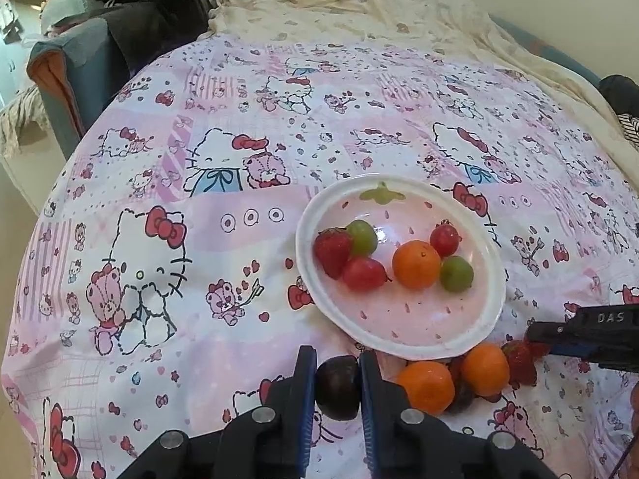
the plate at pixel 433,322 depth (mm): 250
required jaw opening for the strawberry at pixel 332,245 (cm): 3.1
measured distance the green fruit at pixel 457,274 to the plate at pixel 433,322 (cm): 5.0
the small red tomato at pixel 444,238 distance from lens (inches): 10.8
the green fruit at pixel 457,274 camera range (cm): 25.7
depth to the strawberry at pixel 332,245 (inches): 9.5
